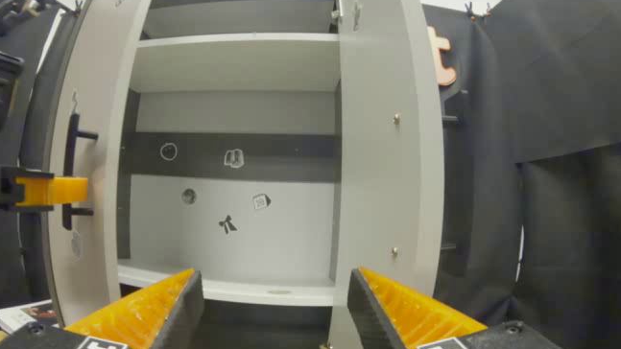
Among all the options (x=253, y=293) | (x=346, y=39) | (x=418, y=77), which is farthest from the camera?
(x=253, y=293)

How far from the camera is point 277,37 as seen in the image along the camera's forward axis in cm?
41.2

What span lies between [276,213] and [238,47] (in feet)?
1.322

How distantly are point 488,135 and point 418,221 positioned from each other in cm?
95.5

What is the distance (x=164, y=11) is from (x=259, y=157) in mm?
421

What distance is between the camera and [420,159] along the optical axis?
0.495 feet

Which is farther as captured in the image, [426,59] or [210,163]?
[210,163]

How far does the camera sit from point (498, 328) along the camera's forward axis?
0.243ft

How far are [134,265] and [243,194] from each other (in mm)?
306

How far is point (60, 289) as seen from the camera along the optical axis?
32.0 centimetres

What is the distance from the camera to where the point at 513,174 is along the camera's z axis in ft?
2.843

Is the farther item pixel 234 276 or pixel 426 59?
pixel 234 276

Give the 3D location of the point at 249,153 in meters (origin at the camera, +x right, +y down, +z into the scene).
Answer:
(-0.135, -0.051, 0.668)

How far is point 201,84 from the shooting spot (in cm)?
61.2

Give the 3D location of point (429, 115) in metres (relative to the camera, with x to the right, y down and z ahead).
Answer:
(0.063, -0.034, 0.151)

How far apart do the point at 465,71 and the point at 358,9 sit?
35.83 inches

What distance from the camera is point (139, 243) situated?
0.652m

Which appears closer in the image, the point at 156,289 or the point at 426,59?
the point at 156,289

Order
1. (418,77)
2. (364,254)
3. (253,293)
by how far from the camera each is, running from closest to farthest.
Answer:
(418,77) < (364,254) < (253,293)

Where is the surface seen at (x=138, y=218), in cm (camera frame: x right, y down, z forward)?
(-41.2, 12.8, 65.6)

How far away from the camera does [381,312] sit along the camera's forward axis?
10.8 centimetres

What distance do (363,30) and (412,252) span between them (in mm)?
232

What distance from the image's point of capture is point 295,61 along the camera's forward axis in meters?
0.495
